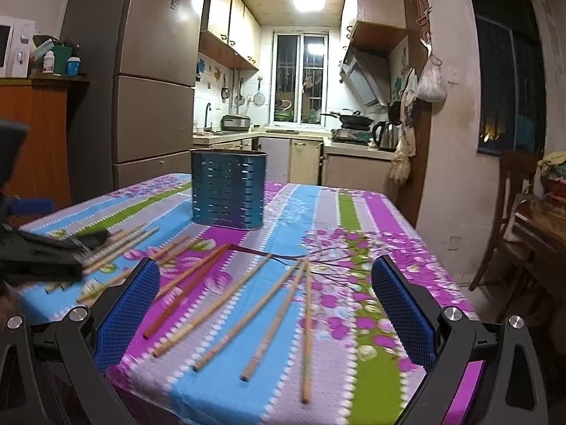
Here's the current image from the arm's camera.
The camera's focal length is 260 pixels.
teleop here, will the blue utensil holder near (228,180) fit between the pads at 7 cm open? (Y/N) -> N
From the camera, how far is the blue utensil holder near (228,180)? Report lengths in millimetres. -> Approximately 468 mm.
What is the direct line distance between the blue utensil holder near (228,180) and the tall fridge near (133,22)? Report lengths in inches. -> About 33.5 in.
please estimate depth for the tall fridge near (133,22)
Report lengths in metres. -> Depth: 0.814 m.
